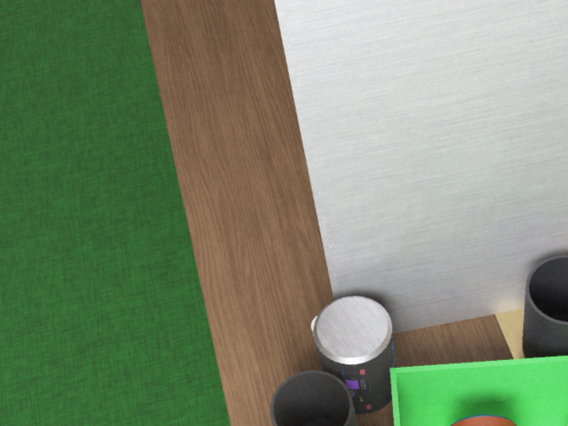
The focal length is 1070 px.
measured depth of the spot at pixel column 280, row 146	130.0 centimetres
d(the can at column 357, row 349, the spot at pixel column 273, row 17)	59.9 centimetres
real distance the spot at pixel column 428, row 249 to the mug at column 567, row 301	17.3 centimetres
viewer distance to the spot at pixel column 428, row 249	101.2 centimetres
